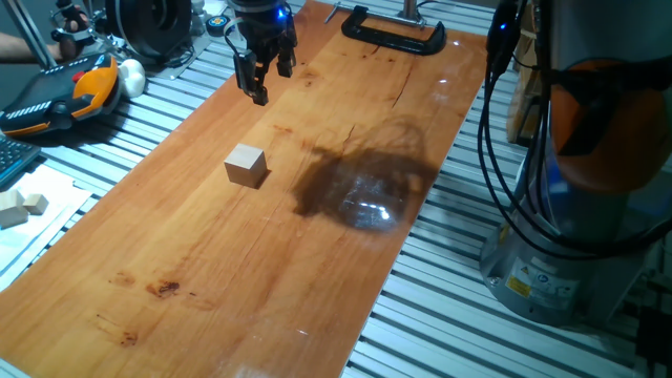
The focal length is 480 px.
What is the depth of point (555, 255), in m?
0.67
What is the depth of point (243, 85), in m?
0.77
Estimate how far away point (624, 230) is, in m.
0.66
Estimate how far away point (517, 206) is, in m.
0.71
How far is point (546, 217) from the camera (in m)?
0.67
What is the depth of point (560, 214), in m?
0.66
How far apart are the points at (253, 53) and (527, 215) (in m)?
0.48
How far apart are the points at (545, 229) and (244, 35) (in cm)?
52.5
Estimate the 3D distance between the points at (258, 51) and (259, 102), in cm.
8.9
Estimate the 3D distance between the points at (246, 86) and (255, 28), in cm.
9.3
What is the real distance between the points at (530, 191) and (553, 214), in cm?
4.8
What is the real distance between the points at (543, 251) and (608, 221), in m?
0.09
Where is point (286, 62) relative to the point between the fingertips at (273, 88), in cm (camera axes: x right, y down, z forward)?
2.2, -4.6, 0.1
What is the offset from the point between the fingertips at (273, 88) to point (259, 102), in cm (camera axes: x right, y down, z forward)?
-1.8, 3.1, -4.1
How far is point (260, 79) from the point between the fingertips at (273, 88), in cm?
7.0
